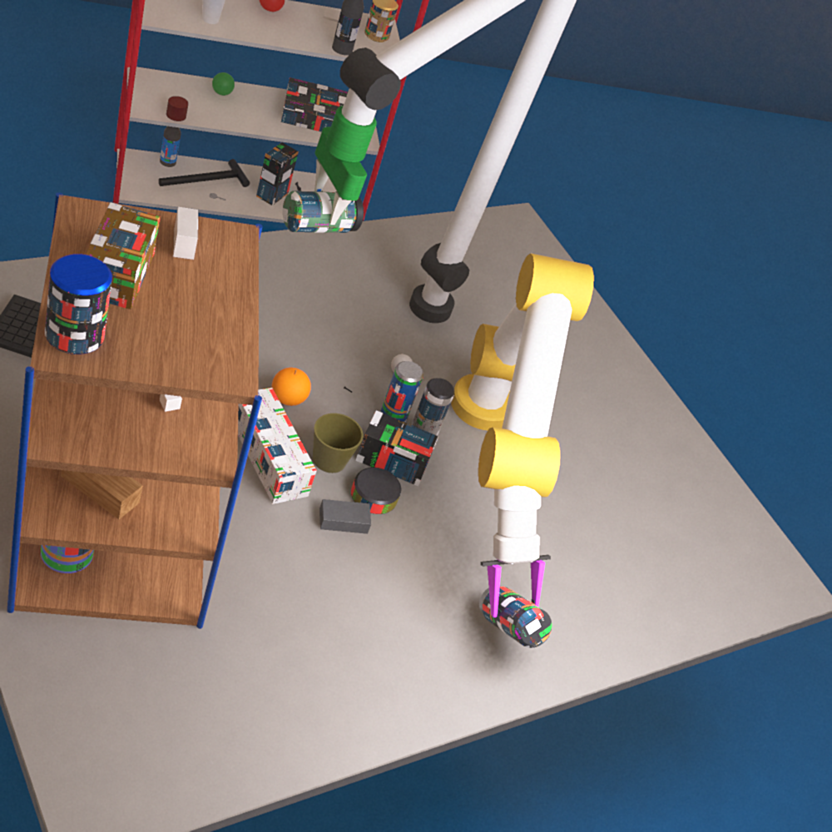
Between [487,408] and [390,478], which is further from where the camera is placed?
[487,408]

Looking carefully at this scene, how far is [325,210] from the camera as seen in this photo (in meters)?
2.25

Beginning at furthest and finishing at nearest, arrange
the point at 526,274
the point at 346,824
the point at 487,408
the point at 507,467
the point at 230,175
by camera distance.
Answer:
the point at 230,175 > the point at 346,824 > the point at 487,408 > the point at 526,274 > the point at 507,467

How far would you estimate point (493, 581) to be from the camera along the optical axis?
2.10 meters

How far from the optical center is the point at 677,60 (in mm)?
5168

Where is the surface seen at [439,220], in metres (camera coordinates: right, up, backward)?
(0.053, 0.436, -2.959)

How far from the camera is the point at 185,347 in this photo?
68.30 inches

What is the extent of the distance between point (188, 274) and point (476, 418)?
830mm

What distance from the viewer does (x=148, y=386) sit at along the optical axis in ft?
5.50

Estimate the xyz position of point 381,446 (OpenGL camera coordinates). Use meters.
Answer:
(-0.061, -0.054, -2.352)

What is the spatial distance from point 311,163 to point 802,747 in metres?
2.36

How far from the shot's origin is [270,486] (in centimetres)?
226.8

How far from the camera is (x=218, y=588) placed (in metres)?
2.13

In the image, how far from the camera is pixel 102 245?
1725 millimetres

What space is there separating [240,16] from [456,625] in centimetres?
216.6

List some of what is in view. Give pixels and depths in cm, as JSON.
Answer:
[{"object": "box", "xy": [277, 450], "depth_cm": 226.6}]

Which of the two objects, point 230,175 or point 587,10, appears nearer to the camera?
point 230,175

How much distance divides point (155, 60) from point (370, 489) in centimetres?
270.6
